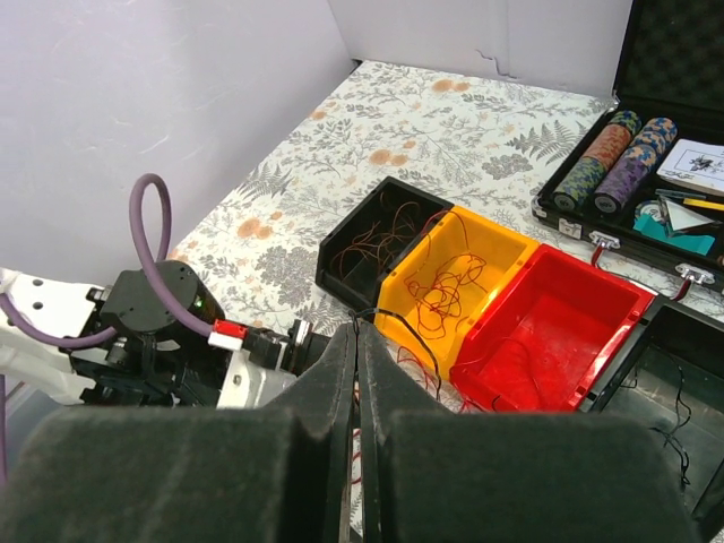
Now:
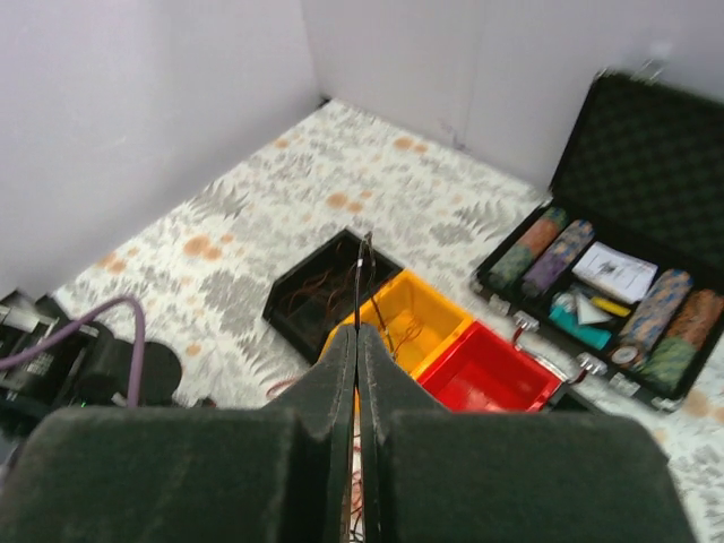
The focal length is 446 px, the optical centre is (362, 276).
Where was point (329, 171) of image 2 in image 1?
[369, 130]
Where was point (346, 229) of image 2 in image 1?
[388, 177]
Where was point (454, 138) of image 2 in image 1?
[496, 69]
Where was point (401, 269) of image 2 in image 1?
[450, 207]
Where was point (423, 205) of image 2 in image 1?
[472, 142]
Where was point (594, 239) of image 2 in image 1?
[678, 136]
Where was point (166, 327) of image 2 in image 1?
[229, 308]
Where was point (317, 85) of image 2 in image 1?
[346, 50]
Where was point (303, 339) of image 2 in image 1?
[360, 298]
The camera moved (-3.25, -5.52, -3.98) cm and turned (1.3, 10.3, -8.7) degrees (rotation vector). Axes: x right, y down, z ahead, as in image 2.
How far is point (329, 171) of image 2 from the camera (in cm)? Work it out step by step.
Same point in image 1: (369, 130)
Lens distortion: small
With the camera's turn undone = (369, 130) rotated by (-1.3, -10.3, 8.7) degrees = (310, 137)
Parallax in y = 137 - 171 = -34 px
Pixels from centre = 137 - 276 = -139 px
Depth = (focal length * move down - pixels from centre * move ahead) / parallax = (446 * (-5.52) - (-139) * (-3.98)) / (-34) = (-2461.92 - 553.22) / (-34) = -3015.14 / (-34) = 88.7 cm
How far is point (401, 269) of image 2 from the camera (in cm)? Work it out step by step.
Same point in image 1: (450, 207)
Lens distortion: small
With the camera's turn undone = (450, 207) rotated by (-1.3, -10.3, 8.7) degrees = (377, 226)
Parallax in y = 226 - 269 = -43 px
Pixels from centre = 226 - 276 = -50 px
Depth = (focal length * move down - pixels from centre * move ahead) / parallax = (446 * (-5.52) - (-50) * (-3.98)) / (-43) = (-2461.92 - 199) / (-43) = -2660.92 / (-43) = 61.9 cm
